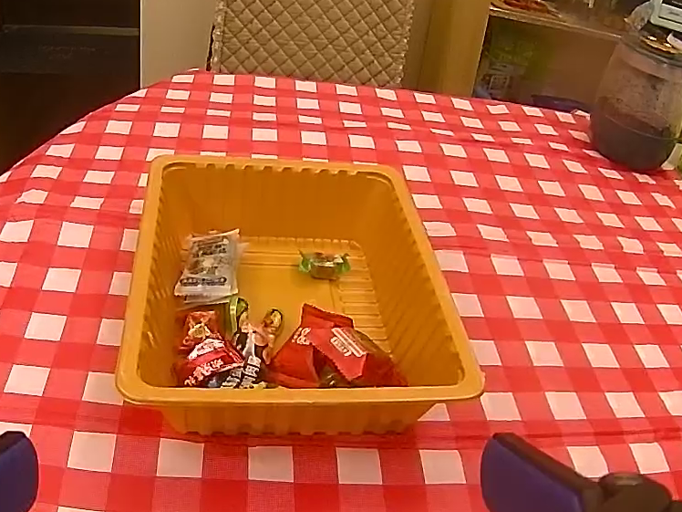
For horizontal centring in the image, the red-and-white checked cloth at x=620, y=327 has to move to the left.
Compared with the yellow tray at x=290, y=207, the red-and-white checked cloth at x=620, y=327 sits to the right in the photo.
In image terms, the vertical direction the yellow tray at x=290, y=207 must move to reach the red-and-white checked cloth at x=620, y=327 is down.
